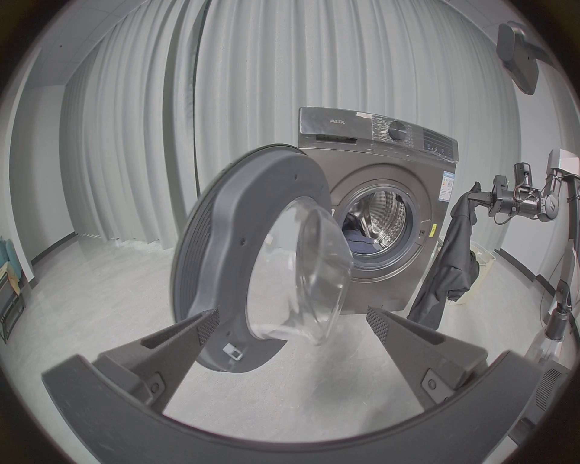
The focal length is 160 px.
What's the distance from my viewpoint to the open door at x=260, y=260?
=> 19.3 cm
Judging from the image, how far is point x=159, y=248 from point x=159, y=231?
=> 23.0 cm
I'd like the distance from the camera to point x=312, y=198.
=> 30.4 cm
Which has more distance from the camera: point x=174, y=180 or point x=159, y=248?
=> Point x=159, y=248
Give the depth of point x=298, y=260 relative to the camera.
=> 21.1 cm
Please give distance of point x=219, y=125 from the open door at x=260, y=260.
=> 106.1 cm
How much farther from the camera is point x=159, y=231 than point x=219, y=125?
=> 17.5 cm
